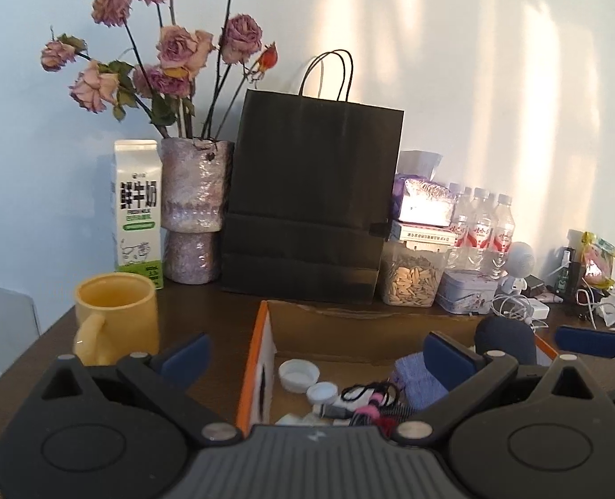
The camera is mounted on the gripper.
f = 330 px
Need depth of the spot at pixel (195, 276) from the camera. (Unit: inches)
~21.3 inches
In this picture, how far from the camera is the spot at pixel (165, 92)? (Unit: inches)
~15.4 inches
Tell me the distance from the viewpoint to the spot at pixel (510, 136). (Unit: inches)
~24.1 inches
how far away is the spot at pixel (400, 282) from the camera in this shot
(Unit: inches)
~21.7 inches
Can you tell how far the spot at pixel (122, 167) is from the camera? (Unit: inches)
~16.4 inches
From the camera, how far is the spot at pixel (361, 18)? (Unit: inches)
~21.0 inches
